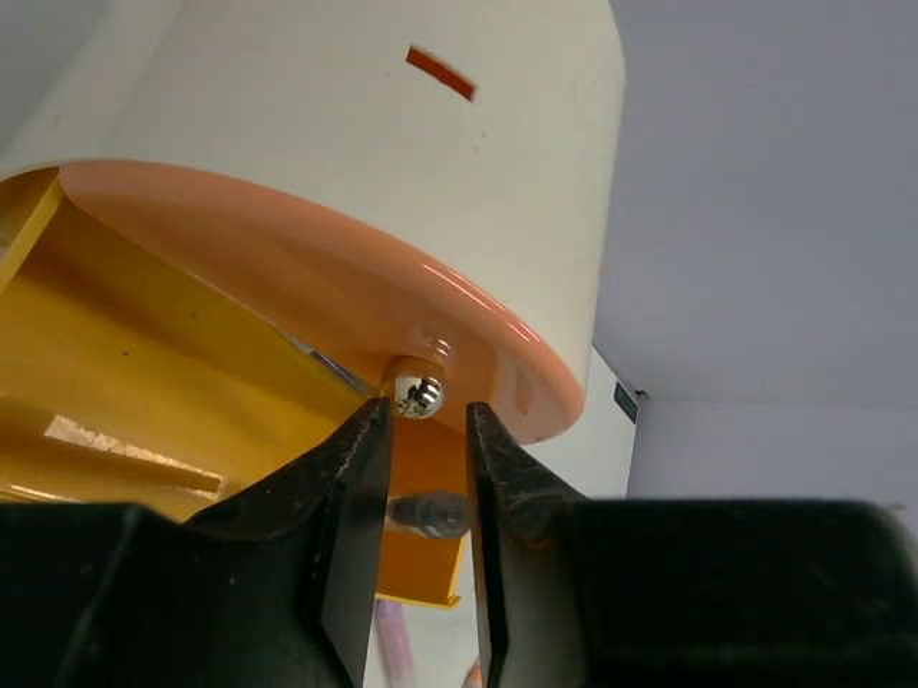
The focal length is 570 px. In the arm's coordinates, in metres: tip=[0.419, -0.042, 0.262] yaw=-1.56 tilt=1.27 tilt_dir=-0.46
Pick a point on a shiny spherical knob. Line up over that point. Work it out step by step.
Shiny spherical knob: at (412, 383)
Going straight down, the gripper lands at: (157, 415)
Gap right in the image ≈ 0.025 m
Gap up in the image ≈ 0.011 m
Image right, in the arm's axes = (cos(yaw), sin(yaw)) = (cos(-1.56), sin(-1.56)) = (0.011, -1.000)
Image up, in the arm's axes = (-sin(yaw), cos(yaw)) = (1.000, 0.011)
Move = gap right · image right + gap up · image up = 0.025 · (0.011, -1.000) + 0.011 · (1.000, 0.011) = (0.011, -0.025) m
New position = tip + move = (0.419, -0.042) + (0.011, -0.025) = (0.430, -0.067) m
Distance to move = √(0.011² + (-0.025)²) = 0.027 m
Already lined up (within 0.02 m)? 0.027 ≥ 0.02, so no
